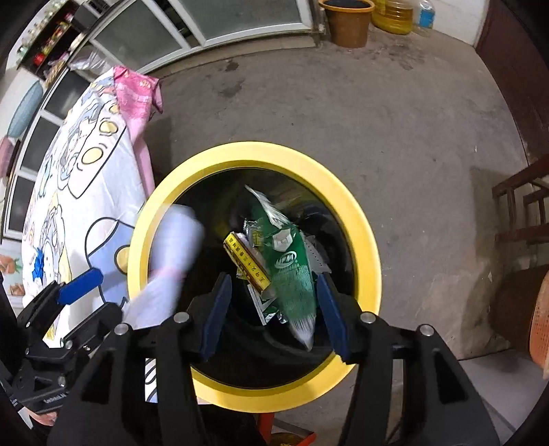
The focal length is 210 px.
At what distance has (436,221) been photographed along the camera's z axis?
54.4 cm

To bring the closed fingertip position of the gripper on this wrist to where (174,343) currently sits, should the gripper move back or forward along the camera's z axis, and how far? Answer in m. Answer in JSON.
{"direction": "back", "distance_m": 0.070}

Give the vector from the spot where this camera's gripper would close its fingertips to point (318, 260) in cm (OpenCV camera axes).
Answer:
(6.4, 1.9, 17.4)

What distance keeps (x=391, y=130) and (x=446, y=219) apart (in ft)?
1.223

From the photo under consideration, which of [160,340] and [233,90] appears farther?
[233,90]

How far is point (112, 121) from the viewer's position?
30.7 centimetres

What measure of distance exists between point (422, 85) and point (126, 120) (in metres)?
1.121

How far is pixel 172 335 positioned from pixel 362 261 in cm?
13.5

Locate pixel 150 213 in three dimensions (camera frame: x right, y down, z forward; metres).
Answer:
(-0.146, -0.011, 0.219)

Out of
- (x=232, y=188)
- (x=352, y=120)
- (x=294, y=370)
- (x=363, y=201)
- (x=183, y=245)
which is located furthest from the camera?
(x=352, y=120)

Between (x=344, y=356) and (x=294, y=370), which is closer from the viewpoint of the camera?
(x=344, y=356)

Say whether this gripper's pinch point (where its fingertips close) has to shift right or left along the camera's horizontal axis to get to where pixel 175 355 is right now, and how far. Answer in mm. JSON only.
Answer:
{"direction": "left", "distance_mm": 34}

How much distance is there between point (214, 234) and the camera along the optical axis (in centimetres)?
33.0

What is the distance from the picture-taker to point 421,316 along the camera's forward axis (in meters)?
0.507

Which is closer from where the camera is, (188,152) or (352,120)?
(352,120)

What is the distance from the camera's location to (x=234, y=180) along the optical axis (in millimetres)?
234

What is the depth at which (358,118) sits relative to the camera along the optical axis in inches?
26.54

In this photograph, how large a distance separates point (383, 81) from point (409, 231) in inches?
25.55

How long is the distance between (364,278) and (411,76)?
41.12 inches

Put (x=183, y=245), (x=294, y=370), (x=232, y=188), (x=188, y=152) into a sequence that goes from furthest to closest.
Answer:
1. (x=188, y=152)
2. (x=183, y=245)
3. (x=232, y=188)
4. (x=294, y=370)

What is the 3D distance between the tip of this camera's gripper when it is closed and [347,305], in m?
0.052

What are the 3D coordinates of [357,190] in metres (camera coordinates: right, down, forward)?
(0.265, -0.106, 0.636)

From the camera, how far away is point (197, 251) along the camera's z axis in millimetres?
306

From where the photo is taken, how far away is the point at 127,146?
1.042ft

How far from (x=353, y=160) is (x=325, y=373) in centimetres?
65.4

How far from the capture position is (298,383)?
0.148 meters

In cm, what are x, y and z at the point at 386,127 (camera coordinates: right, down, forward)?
(41.2, -35.2, 64.1)
